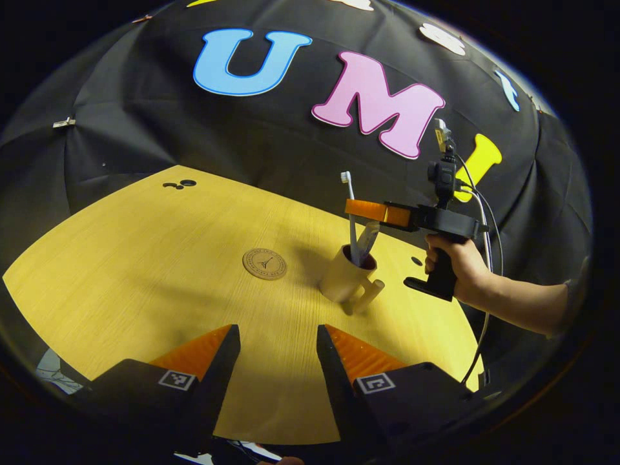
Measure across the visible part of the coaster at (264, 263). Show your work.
Actual span ~ 9.0 cm
Edge pixels: (242, 259), (287, 268)
Span in pixels = sqrt((287 - 242)**2 + (268 - 259)**2) = 46 px
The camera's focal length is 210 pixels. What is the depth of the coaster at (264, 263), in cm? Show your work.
Depth = focal length * actual span / span in pixels = 210 * 9.0 / 46 = 41.1 cm
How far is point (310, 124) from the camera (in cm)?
50.6
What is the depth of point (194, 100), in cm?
45.6
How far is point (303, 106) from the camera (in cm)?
46.6
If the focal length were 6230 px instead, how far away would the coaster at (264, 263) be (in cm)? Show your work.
Depth = focal length * actual span / span in pixels = 6230 * 9.0 / 46 = 1218.9 cm
